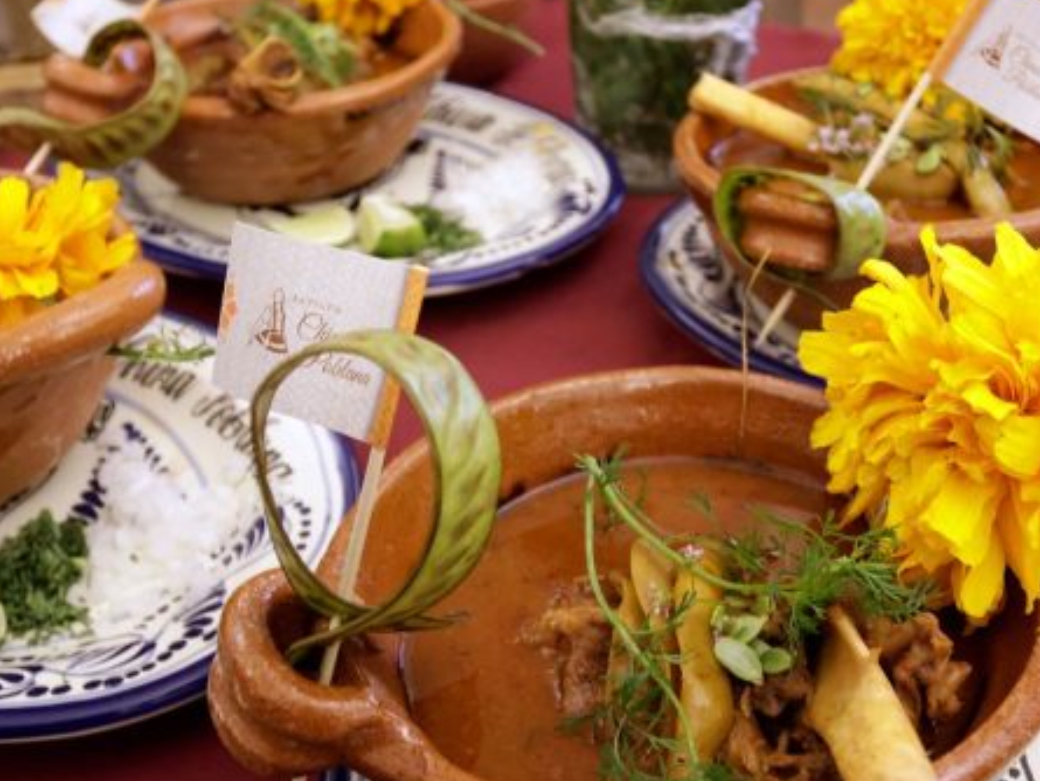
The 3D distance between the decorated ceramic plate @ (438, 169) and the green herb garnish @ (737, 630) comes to 17.7in.
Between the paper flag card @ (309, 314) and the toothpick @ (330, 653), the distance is 3.0in.
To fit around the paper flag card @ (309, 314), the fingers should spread 2.0in.
